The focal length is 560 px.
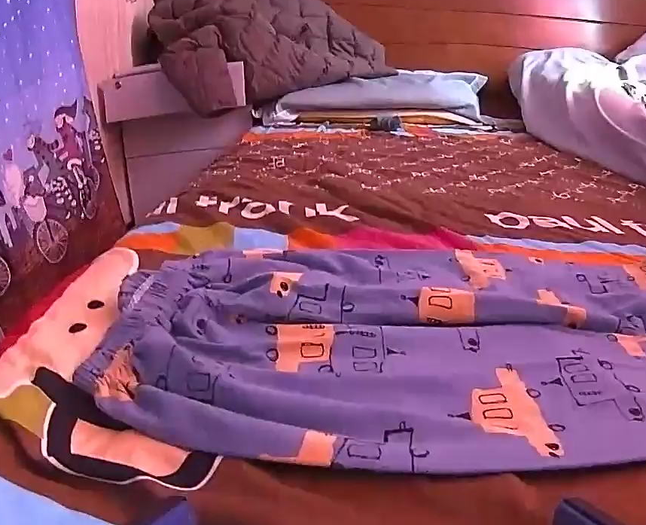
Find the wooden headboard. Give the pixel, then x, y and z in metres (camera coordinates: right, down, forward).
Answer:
[482, 10], at (0.545, -0.942, 1.847)

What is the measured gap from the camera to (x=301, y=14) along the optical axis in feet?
5.699

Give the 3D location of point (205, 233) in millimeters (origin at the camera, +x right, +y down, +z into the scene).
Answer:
(-133, -36, 634)

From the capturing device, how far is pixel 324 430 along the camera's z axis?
0.278 meters

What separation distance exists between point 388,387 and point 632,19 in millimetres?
2157

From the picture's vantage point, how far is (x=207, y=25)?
60.27 inches

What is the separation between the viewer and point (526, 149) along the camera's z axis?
1.221m

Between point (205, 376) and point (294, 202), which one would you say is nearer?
point (205, 376)

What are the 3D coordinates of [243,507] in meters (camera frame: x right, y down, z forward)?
(-0.036, 0.104, 0.225)

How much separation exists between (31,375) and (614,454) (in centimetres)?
35.2

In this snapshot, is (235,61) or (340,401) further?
(235,61)

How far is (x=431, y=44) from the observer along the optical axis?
73.75 inches

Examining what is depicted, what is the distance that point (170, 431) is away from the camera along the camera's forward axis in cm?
27.7

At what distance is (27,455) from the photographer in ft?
0.845

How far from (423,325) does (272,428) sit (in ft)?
0.570

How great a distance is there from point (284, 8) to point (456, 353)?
1.630 m

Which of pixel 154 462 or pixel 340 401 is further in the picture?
pixel 340 401

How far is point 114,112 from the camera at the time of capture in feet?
5.019

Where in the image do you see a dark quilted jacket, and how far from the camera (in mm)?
(256, 41), 1501 mm
